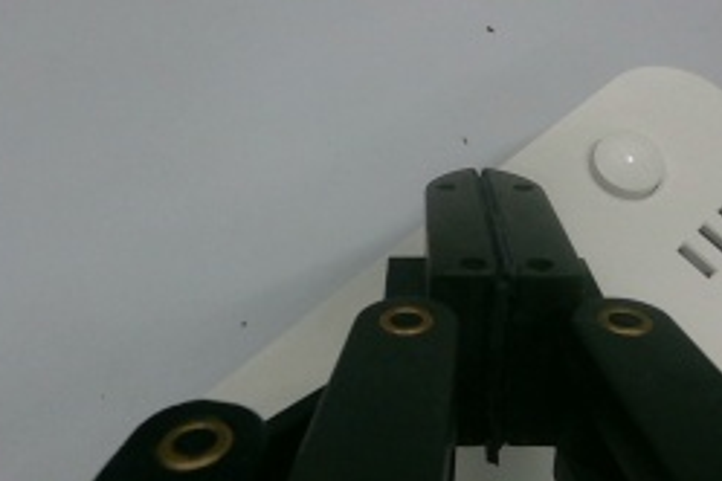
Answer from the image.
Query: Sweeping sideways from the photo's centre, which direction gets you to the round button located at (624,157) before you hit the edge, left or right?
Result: right
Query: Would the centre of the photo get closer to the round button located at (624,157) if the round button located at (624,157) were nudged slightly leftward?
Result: yes
